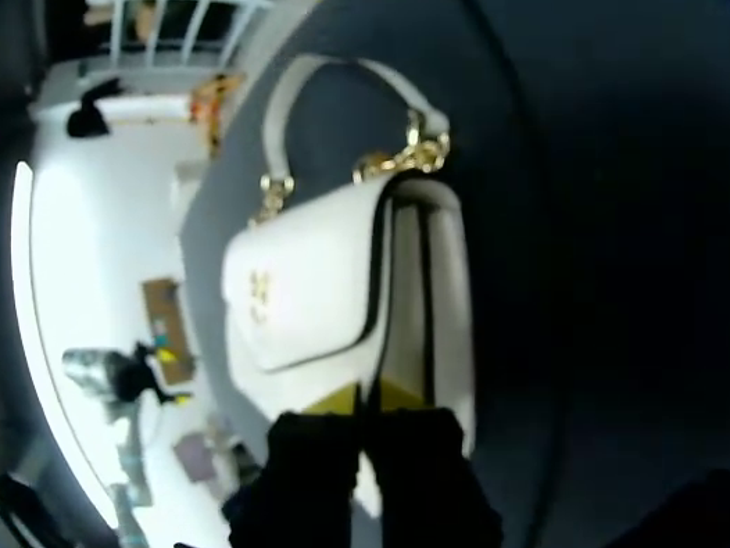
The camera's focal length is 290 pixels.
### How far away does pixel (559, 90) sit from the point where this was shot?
7.7 cm

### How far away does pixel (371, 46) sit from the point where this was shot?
14.3 cm

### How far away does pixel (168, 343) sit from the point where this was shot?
189.5 cm

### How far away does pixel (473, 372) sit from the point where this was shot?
12.1 cm

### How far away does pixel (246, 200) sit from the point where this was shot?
32.4 cm

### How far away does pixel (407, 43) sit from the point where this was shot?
12.4 cm

